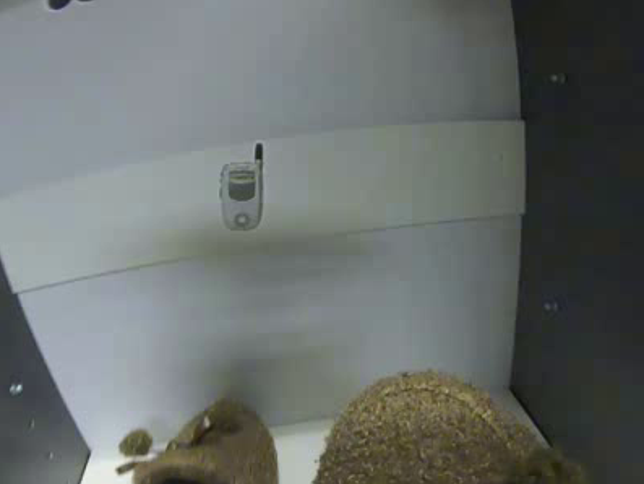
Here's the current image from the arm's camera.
> Find a small fitting and give the pixel.
(240, 195)
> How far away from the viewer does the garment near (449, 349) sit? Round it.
The camera can't see the garment from here.
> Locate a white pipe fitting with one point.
I'd need a view that shows the white pipe fitting, and this one doesn't.
